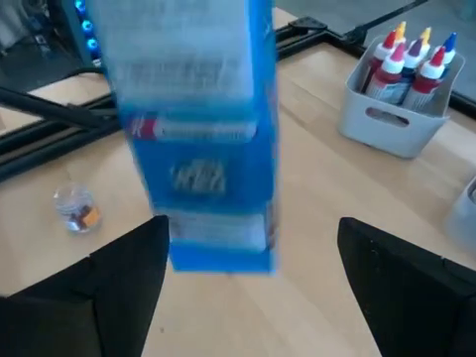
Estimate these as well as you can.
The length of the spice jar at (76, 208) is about 6.1 centimeters.
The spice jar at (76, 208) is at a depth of 36.1 centimeters.
